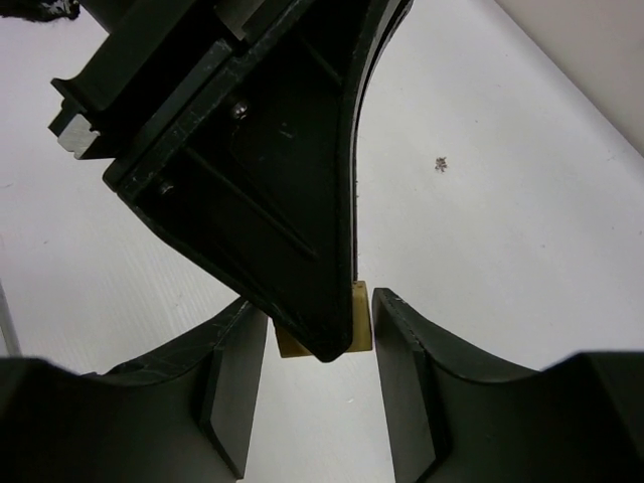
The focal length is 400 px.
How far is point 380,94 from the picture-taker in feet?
1.568

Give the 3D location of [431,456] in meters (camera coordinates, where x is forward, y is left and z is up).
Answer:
(0.071, -0.020, -0.039)

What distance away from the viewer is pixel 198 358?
3.15 inches

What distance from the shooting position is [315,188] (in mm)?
109

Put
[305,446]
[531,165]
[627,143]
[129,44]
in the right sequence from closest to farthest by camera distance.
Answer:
[129,44], [305,446], [531,165], [627,143]

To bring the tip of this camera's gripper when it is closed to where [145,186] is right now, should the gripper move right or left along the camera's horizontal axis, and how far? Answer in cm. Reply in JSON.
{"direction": "left", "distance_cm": 4.3}

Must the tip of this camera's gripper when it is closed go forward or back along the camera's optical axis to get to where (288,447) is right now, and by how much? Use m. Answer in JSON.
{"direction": "forward", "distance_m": 0.161}

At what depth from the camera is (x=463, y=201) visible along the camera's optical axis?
0.430 meters

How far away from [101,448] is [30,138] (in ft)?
1.473

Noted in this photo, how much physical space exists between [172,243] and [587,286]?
0.441m

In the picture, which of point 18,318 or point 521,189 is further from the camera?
point 521,189

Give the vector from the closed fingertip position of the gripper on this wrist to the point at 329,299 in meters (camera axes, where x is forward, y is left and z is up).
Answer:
(-0.028, -0.003, 0.003)

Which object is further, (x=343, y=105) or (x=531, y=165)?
(x=531, y=165)

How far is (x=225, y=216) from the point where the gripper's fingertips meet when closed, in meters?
0.054

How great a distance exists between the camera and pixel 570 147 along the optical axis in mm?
486

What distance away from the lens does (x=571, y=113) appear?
512mm

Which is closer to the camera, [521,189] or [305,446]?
[305,446]

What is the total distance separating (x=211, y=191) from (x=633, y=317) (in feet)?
1.533

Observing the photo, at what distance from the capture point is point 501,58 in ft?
1.759

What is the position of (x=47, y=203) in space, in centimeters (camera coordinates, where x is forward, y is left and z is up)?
(36.5, 25.2, 3.4)

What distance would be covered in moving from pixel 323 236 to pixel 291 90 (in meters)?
0.041

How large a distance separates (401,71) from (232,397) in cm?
49.1

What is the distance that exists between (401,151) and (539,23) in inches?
12.35

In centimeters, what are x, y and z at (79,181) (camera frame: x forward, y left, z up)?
(37.8, 22.9, 5.6)

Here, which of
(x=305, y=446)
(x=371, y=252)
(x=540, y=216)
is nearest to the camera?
(x=305, y=446)

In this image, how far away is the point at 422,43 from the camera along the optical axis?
0.526 m

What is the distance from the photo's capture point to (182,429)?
2.46 inches
